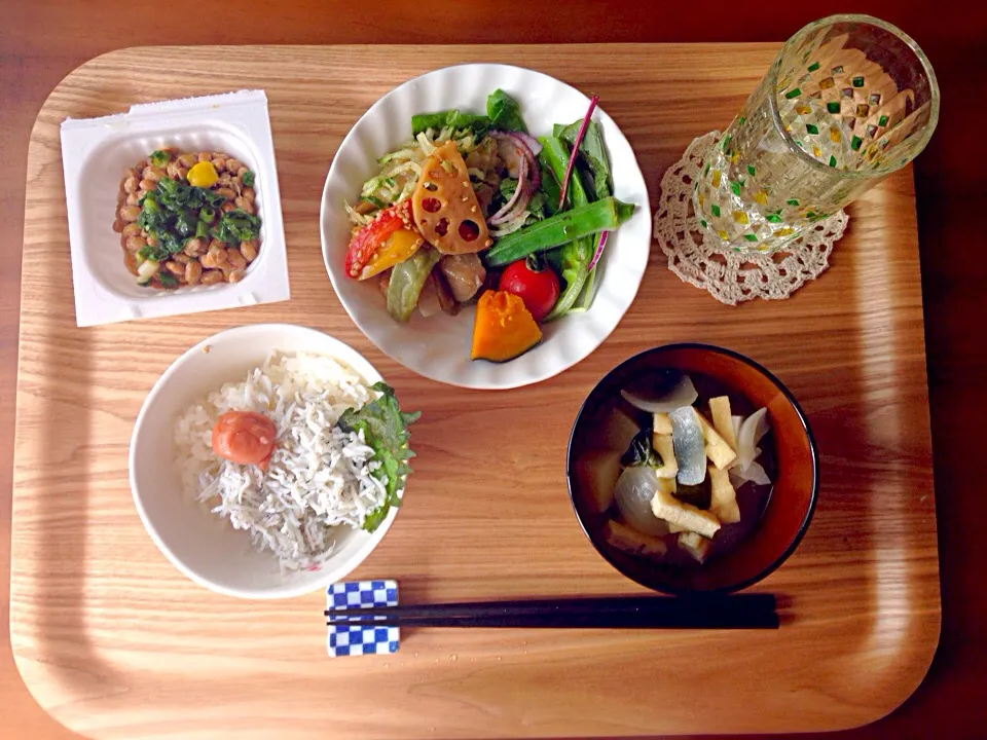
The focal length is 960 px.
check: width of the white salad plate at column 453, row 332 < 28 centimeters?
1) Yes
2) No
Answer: 1)
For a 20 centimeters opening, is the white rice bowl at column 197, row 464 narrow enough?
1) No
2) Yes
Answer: 2)
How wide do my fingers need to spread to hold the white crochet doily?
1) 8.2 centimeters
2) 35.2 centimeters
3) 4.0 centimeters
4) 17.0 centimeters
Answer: 1)
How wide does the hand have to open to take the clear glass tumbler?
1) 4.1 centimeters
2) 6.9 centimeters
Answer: 2)
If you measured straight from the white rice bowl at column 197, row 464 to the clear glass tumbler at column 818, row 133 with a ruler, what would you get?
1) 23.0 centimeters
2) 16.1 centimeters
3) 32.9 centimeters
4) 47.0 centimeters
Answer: 3)
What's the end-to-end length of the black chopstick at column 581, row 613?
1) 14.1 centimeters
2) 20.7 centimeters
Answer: 2)
